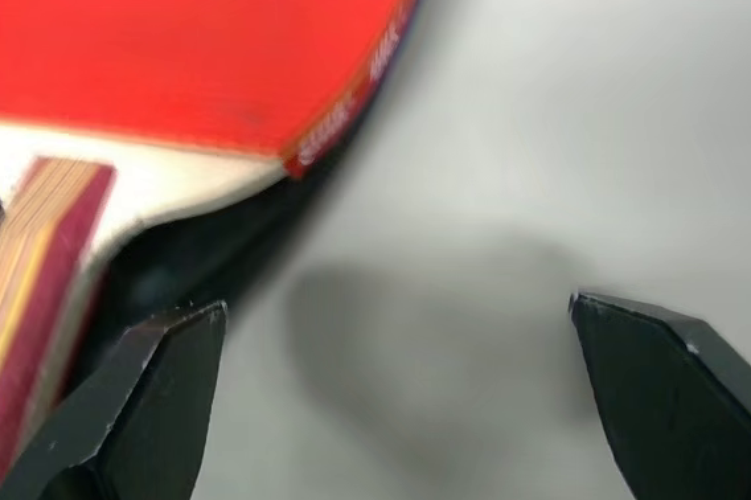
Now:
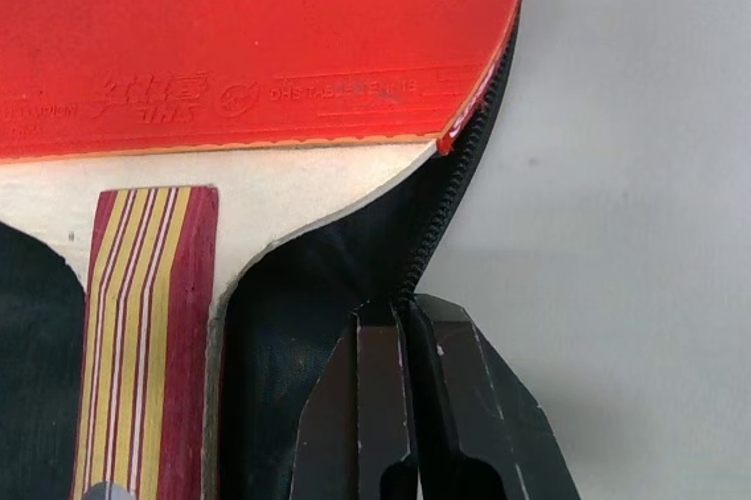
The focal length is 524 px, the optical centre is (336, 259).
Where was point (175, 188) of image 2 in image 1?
moved
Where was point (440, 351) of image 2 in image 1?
on the gripper
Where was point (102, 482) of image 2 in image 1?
moved
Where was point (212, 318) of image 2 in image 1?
moved
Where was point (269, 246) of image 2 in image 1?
moved
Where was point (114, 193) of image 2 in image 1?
moved
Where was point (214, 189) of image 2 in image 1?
moved
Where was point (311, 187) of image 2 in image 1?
moved
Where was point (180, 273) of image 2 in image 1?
moved
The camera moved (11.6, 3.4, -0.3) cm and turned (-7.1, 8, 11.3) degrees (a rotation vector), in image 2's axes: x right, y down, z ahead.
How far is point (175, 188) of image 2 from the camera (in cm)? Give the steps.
In image 1: it moved, so can't triangulate
Depth by eye ≈ 10.0 cm
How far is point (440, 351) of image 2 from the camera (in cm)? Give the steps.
In image 1: it moves with the camera, so can't triangulate
Depth by eye ≈ 7.3 cm
